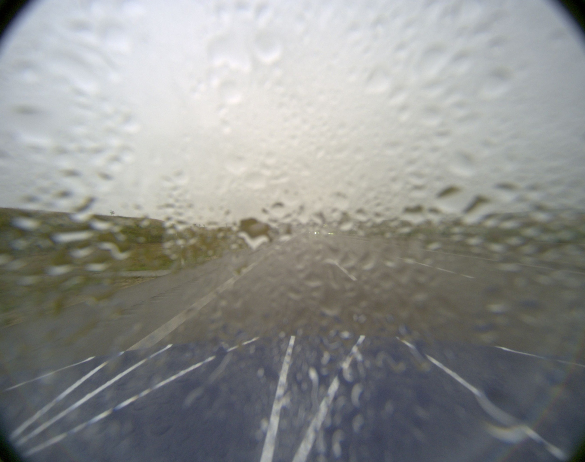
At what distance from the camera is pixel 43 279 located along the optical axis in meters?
8.25

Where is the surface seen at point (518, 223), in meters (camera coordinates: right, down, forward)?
(35.74, -1.61, 32.66)

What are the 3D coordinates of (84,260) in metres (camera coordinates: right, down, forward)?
(-13.41, 1.74, 13.15)

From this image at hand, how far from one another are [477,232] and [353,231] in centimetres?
2945

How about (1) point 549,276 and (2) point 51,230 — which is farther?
(2) point 51,230

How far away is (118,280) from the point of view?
7405 mm

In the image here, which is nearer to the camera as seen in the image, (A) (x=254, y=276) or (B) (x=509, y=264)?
(A) (x=254, y=276)

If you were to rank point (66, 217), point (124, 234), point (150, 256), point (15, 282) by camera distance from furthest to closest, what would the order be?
point (66, 217) → point (124, 234) → point (150, 256) → point (15, 282)

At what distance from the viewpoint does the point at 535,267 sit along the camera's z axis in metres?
8.24

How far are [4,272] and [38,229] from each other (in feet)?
47.6

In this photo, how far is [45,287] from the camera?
695cm

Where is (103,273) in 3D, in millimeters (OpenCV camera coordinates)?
(-8571, 1794, 9285)

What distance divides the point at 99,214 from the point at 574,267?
10974 cm

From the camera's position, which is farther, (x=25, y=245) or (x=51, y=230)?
(x=51, y=230)

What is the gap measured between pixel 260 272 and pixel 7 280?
1059 centimetres

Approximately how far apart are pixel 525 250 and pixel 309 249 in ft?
40.6

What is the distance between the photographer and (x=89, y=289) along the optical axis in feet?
21.6

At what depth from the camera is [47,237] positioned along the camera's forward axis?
18871mm

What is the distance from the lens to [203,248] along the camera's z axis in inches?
848

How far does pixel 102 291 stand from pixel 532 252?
16629 mm

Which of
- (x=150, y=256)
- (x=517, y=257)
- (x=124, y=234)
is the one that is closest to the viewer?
(x=517, y=257)

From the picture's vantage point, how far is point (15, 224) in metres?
19.2

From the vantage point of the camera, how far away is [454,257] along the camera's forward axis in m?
11.2
